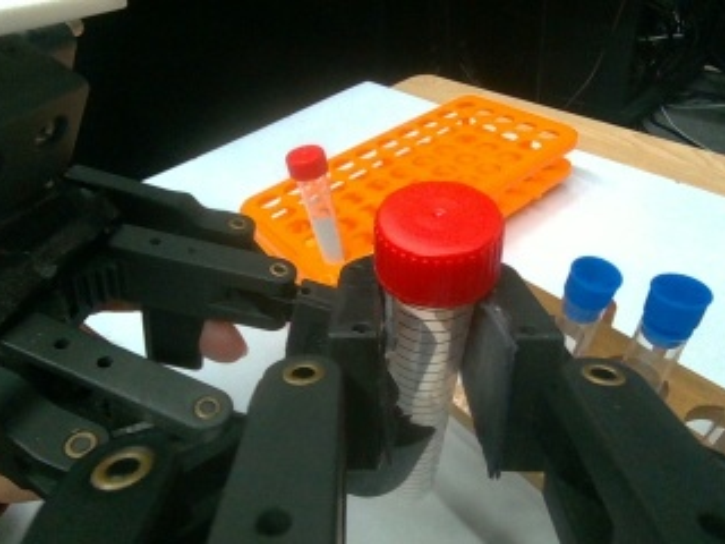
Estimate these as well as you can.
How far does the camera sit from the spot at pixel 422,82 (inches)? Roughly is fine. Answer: I'd say 26in.
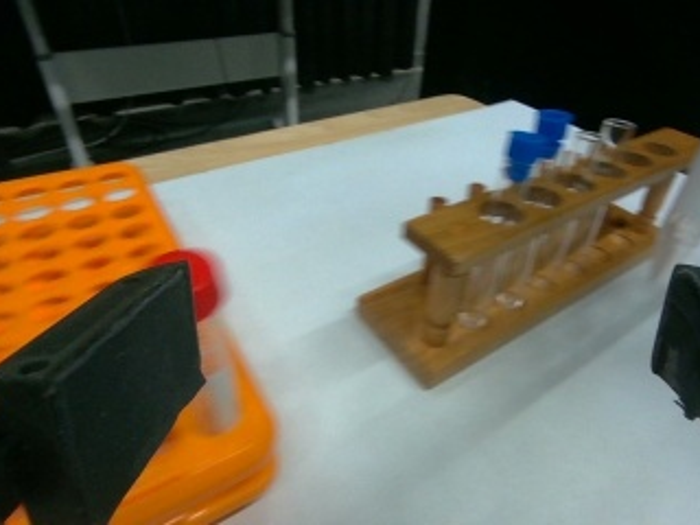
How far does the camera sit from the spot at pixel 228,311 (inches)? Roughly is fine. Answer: I'd say 11in.
